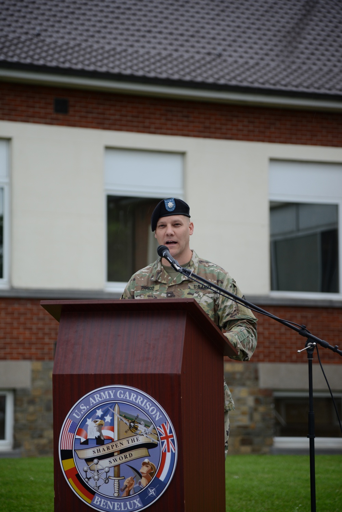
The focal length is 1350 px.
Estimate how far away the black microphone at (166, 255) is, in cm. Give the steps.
Edge pixels: (160, 245), (180, 272)
Actual size across the line of sight: about 17.9 cm
Apparent size = sqrt((180 - 160)^2 + (272 - 245)^2) = 34 px
Depth = focal length * actual size / apparent size = 1350 * 17.9 / 34 = 710.7 cm
